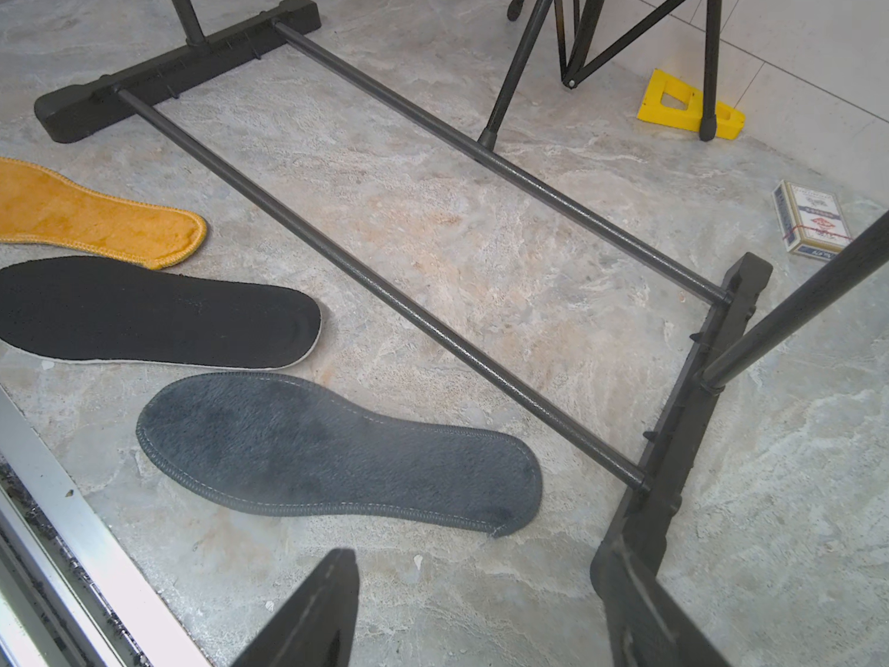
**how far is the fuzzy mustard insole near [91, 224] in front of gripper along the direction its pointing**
Still 259 mm.

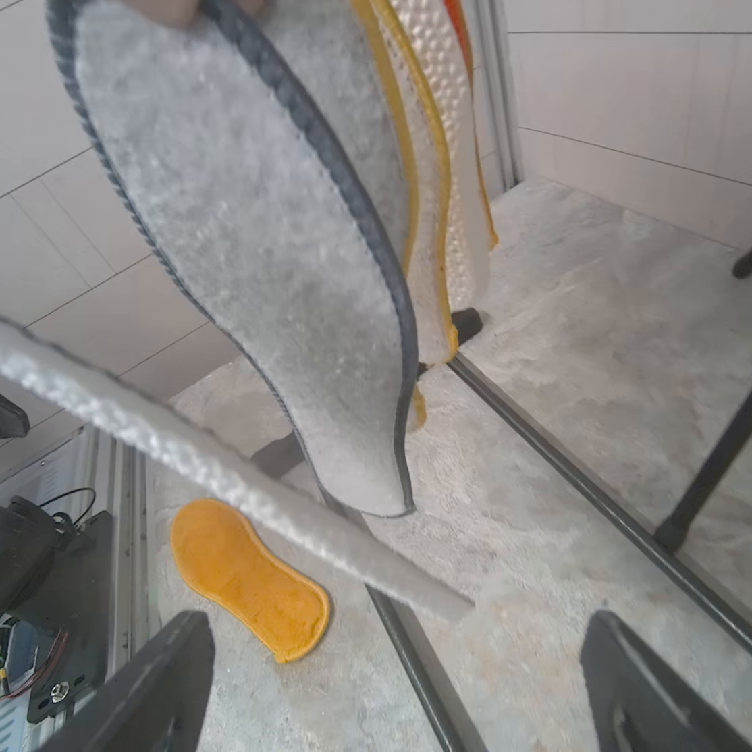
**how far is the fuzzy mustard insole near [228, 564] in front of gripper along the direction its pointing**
Still 265 mm.

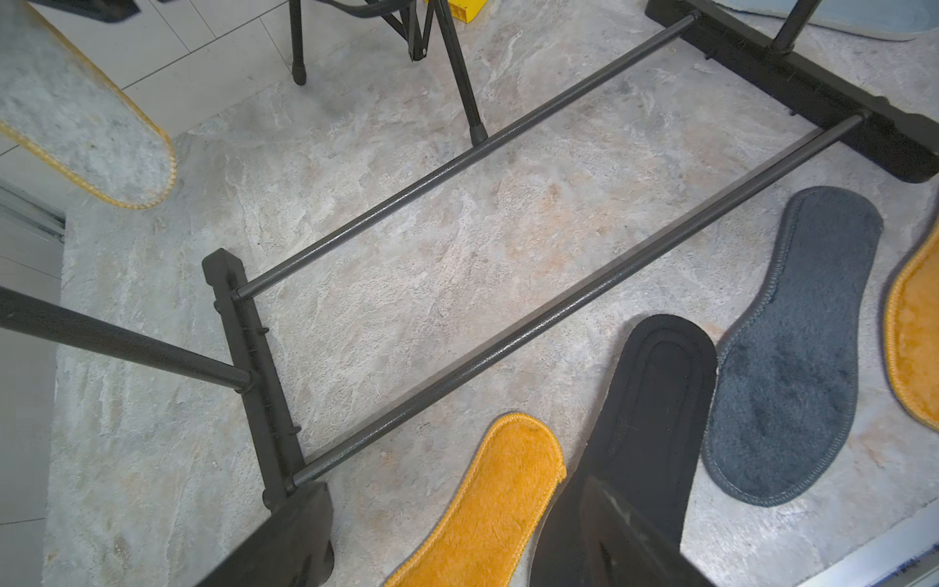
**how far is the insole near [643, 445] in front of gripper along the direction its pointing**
Still 102 mm.

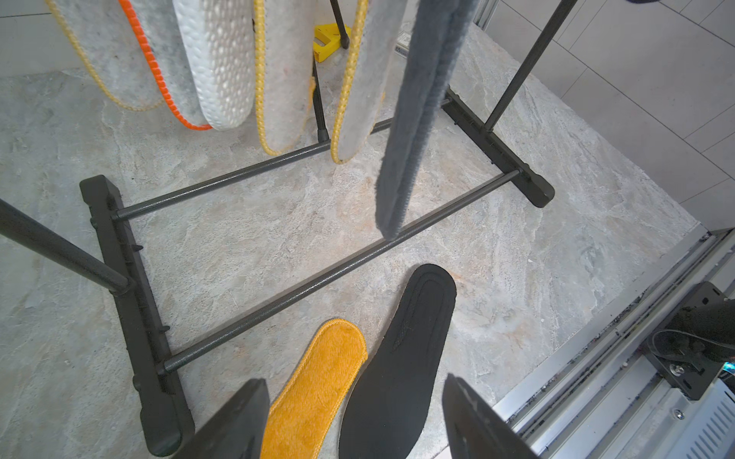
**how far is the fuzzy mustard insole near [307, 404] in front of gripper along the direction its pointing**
Still 97 mm.

